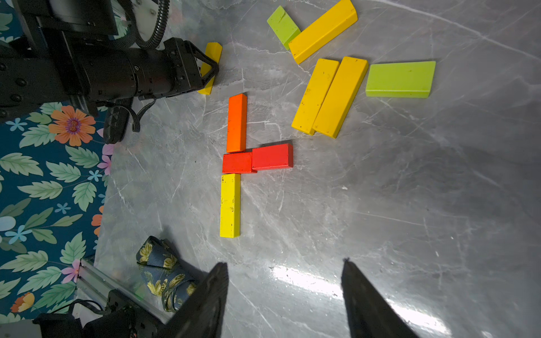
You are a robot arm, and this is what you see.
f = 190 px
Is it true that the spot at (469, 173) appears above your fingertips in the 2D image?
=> Yes.
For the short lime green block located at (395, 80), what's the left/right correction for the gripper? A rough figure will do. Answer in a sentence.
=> Measured sideways from the fingers, the position of the short lime green block located at (395, 80) is 12 cm to the right.
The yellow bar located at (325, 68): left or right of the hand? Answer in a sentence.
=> To line up with the yellow bar located at (325, 68), the gripper must shift right.
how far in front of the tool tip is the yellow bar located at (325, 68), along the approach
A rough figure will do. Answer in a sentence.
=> Ignoring sideways offset, the yellow bar located at (325, 68) is ahead of the fingertips along the approach axis by 20 cm.
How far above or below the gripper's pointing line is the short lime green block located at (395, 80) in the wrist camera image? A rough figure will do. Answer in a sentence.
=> Seen from the wrist camera, the short lime green block located at (395, 80) sits off the gripper axis vertically, at 7 cm up.
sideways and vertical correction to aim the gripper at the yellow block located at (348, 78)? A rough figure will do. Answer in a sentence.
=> The lateral and vertical move bringing the gripper in line with the yellow block located at (348, 78) is 8 cm to the right and 7 cm up.
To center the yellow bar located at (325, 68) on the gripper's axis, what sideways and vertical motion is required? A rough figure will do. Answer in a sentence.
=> The alignment correction needed for the yellow bar located at (325, 68) in gripper coordinates is 6 cm to the right and 8 cm up.
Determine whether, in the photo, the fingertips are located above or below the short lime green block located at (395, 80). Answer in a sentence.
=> In the photo, the fingertips are below the short lime green block located at (395, 80).
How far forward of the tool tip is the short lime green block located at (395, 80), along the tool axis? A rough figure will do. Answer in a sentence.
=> The approach-axis offset between the TCP and the short lime green block located at (395, 80) is 16 cm.
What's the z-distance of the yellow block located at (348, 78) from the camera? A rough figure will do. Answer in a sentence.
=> The z-distance from the camera to the yellow block located at (348, 78) is 22 cm.
